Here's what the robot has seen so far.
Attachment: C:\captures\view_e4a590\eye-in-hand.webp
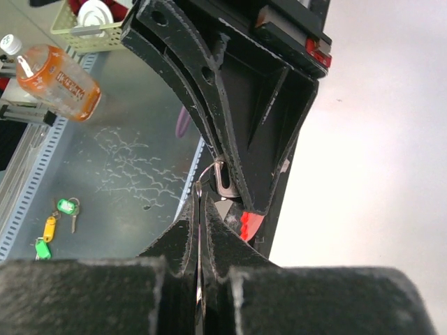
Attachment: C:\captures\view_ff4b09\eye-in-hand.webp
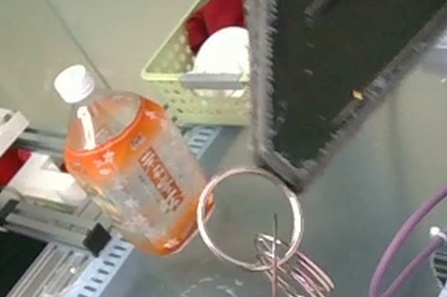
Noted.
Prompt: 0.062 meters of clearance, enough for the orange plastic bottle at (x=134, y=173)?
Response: no

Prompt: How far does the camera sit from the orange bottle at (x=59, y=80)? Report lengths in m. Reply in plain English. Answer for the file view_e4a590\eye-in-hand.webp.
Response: It's 0.555 meters away.

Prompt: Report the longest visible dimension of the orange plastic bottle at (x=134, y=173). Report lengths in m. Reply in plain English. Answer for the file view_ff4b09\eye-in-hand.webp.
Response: Approximately 0.195 meters.

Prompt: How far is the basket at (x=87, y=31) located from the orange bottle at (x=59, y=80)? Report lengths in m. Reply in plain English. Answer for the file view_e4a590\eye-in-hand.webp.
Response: Roughly 0.149 meters.

